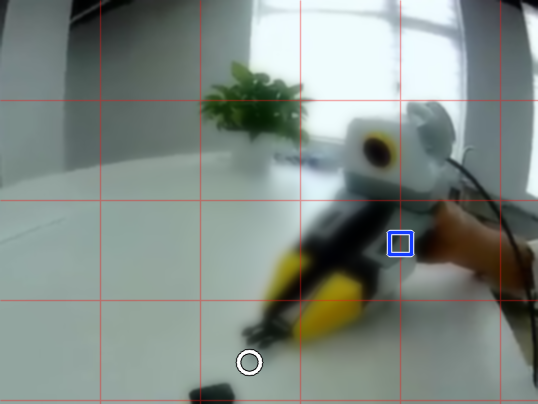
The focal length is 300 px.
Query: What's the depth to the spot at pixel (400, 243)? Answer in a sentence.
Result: Looking through the camera, the spot at pixel (400, 243) is about 0.20 meters away.
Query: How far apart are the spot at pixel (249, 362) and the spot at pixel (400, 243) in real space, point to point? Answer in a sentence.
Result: The spot at pixel (400, 243) lies at a distance from the spot at pixel (249, 362) of about 0.13 meters.
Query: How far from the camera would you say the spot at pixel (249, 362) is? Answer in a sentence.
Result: Relative to the camera, the spot at pixel (249, 362) sits at a depth of 0.16 meters.
